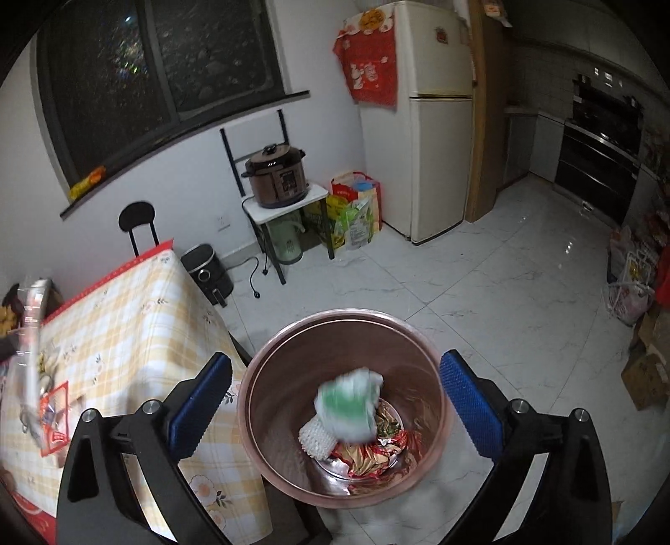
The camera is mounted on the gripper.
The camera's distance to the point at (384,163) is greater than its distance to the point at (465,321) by 0.28 metres.
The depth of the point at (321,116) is 1.34 metres.
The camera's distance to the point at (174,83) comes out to 0.89 metres.
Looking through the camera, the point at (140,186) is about 1.02 metres away.
